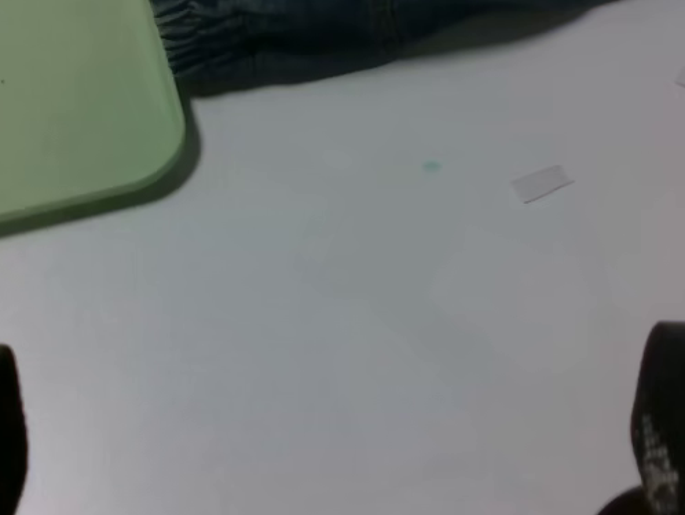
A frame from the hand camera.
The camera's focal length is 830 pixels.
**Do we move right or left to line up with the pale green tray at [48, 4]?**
Left

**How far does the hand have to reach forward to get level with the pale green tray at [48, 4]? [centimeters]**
Roughly 27.9 centimeters

